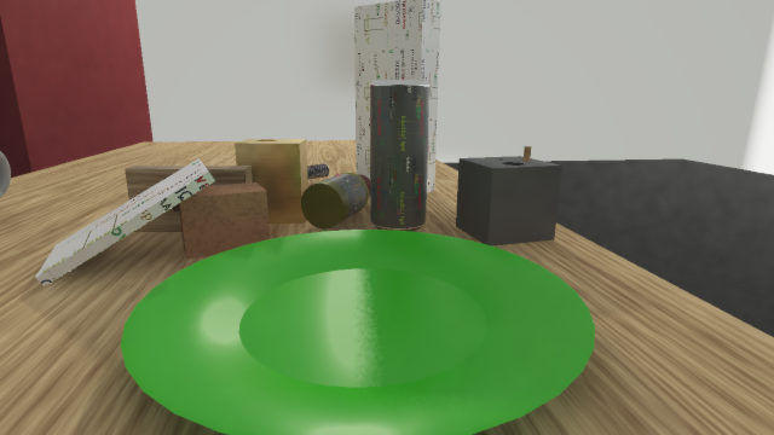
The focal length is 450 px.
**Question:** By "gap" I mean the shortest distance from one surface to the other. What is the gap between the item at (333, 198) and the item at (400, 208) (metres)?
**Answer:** approximately 0.015 m

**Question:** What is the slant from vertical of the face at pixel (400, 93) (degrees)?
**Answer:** approximately 0°

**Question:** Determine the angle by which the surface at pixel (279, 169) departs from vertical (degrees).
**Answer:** approximately 0°

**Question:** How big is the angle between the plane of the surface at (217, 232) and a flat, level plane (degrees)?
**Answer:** approximately 90°

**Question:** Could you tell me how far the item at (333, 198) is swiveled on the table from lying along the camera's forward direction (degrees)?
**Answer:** approximately 19°

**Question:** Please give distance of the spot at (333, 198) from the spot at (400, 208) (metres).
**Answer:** approximately 0.063 m

